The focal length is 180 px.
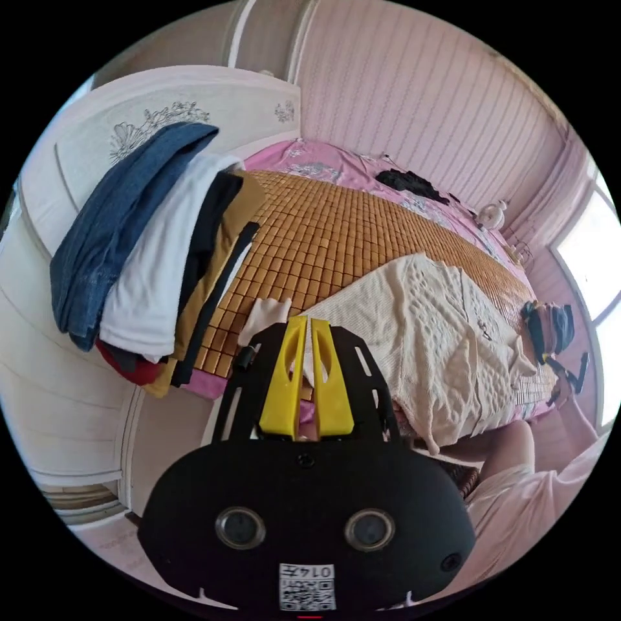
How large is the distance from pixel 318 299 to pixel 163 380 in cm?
32.3

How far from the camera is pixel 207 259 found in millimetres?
194

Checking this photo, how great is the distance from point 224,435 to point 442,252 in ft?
2.73

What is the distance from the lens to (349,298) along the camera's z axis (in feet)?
1.25

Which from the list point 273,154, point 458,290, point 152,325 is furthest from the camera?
point 273,154

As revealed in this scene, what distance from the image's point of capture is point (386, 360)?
1.100ft

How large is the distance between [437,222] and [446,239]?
176mm

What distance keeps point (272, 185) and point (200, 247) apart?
0.62m

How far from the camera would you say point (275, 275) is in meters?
0.39

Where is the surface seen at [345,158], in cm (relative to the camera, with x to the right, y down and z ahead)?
(24.1, -114.3, 101.7)

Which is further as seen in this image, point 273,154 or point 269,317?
point 273,154

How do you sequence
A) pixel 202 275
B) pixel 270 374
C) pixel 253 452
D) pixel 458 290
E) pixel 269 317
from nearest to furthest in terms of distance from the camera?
pixel 253 452
pixel 270 374
pixel 202 275
pixel 269 317
pixel 458 290

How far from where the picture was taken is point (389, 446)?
48mm

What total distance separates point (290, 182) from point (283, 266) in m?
0.52

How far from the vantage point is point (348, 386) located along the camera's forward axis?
2.95 inches

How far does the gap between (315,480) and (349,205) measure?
0.76 meters

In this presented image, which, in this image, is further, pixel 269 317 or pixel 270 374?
pixel 269 317

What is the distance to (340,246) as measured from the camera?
0.48m

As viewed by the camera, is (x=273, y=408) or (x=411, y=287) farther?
(x=411, y=287)

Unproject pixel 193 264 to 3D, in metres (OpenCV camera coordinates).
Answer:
(-0.138, -0.060, 0.180)

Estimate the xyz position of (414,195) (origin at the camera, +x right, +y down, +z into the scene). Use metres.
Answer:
(0.650, -0.769, 0.896)

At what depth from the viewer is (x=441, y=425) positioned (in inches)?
10.98

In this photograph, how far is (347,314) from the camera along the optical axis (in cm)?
36.6
